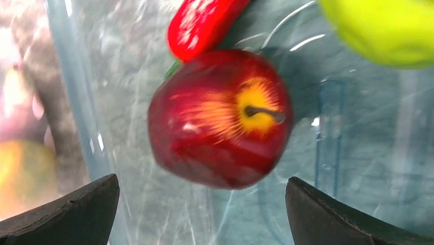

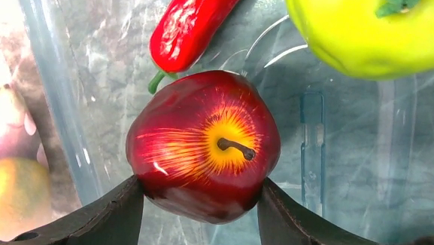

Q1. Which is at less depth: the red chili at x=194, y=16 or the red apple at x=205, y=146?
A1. the red apple

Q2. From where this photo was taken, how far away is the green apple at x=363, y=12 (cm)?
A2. 8.7 centimetres

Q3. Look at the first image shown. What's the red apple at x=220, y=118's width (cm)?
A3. 6.8 centimetres

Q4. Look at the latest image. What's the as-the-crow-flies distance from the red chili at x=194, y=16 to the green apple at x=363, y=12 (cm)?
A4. 9.3 centimetres

